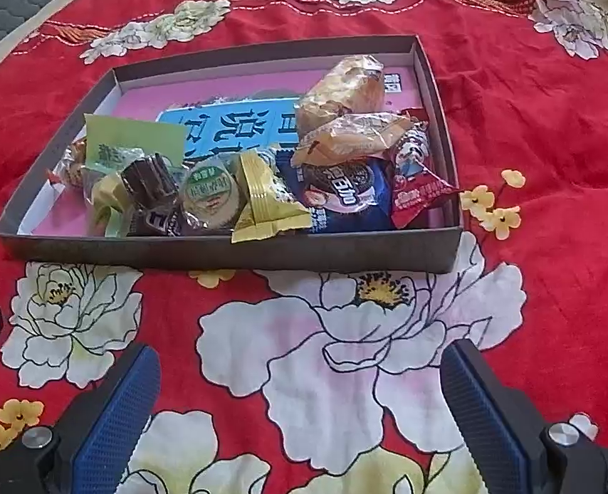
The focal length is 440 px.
Answer this for the image: the spot at pixel [339, 70] closer to the camera than the blue cookie pack at [344, 187]?
no
What depth does the camera see the shallow grey box at [238, 251] at?
about 9.0 in
I'm trying to tell which is farther from the camera, the spot at pixel [223, 468] or the yellow packet at [266, 201].
the yellow packet at [266, 201]
Give the depth of the spot at pixel [234, 305] relative to the camera.
about 9.0 in
the depth at the spot at pixel [31, 248]?
about 9.9 in
What distance separates the blue cookie pack at [344, 187] from the shallow grey box at [238, 251]?
about 2.7 in
